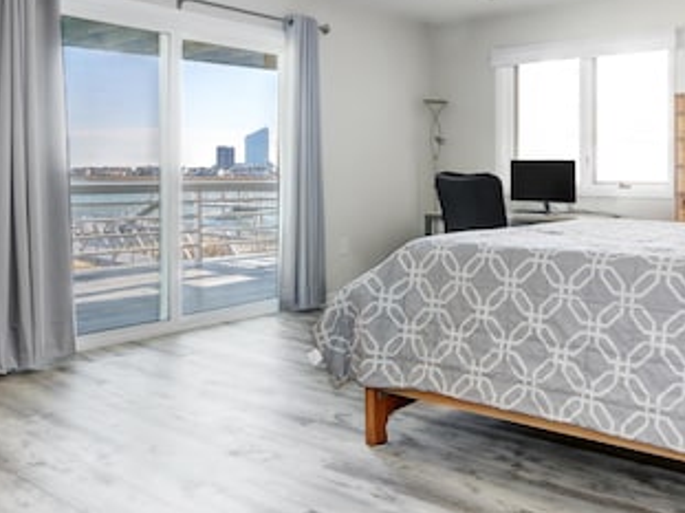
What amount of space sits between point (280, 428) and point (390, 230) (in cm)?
322

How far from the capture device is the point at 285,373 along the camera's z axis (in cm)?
369

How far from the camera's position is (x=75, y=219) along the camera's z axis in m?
4.31

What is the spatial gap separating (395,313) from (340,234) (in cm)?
302

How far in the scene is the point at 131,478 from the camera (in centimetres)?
253

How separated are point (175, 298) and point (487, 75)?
306 cm

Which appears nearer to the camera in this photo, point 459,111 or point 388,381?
point 388,381

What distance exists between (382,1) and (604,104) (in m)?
1.92

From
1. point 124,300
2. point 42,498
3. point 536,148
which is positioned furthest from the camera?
point 536,148

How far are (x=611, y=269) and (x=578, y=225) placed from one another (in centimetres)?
118

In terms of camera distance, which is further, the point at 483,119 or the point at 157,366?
the point at 483,119

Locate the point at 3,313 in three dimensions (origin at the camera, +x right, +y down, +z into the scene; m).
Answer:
(-1.61, 0.26, 3.83)

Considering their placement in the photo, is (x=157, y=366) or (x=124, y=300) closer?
(x=157, y=366)

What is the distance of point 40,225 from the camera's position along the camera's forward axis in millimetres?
3911

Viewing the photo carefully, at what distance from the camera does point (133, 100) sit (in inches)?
175

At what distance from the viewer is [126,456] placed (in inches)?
107

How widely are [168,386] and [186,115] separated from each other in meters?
1.89

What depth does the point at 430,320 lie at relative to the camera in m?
2.47

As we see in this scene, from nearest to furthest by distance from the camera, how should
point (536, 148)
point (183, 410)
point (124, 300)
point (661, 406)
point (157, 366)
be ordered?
point (661, 406) → point (183, 410) → point (157, 366) → point (124, 300) → point (536, 148)

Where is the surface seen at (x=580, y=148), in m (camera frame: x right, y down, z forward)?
(1.88, -0.85, 5.22)

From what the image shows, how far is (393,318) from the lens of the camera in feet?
8.42

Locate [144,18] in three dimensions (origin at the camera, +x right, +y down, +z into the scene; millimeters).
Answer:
(-1169, -1450, 4386)

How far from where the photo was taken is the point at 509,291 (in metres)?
2.27
